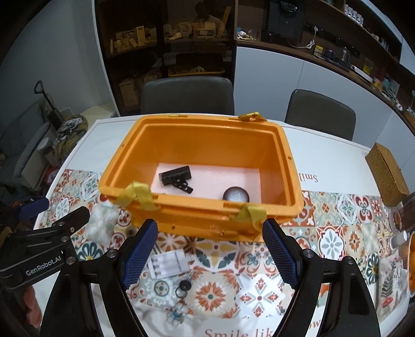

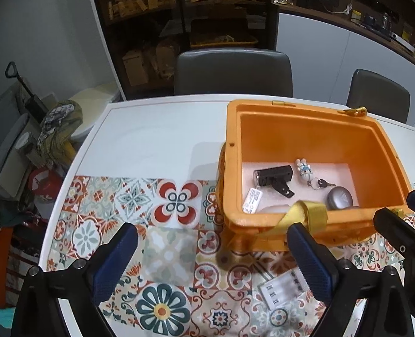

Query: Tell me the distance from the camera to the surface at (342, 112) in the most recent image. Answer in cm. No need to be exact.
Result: around 25 centimetres
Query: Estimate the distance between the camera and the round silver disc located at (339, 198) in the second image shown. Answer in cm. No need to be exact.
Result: around 28 centimetres
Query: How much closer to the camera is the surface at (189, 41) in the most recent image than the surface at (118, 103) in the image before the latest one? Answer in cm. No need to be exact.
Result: 14 centimetres
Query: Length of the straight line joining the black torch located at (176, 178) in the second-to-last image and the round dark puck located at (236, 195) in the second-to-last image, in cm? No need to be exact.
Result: around 13 centimetres
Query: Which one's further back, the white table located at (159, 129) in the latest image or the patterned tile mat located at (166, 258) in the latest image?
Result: the white table
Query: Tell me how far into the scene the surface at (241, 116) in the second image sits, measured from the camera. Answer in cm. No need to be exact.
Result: around 28 centimetres
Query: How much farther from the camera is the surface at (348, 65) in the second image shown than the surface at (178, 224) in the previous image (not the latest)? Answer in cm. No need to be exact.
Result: 39 centimetres
